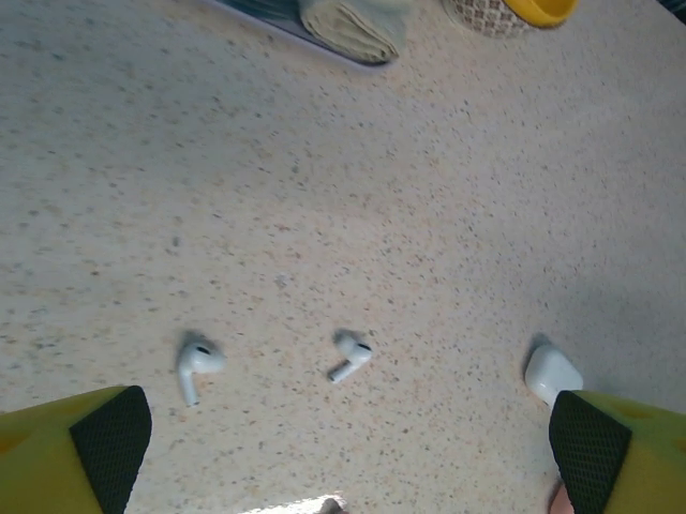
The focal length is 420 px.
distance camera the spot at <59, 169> ~20.1 cm
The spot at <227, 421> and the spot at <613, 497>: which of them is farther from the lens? The spot at <227, 421>
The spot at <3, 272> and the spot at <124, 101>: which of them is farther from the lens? The spot at <124, 101>
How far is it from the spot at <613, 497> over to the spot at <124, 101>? ~25.1 cm
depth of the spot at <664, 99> ~52.5 cm
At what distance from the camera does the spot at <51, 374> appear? ~19.2 cm
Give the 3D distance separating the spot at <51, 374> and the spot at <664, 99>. ~68.6 cm
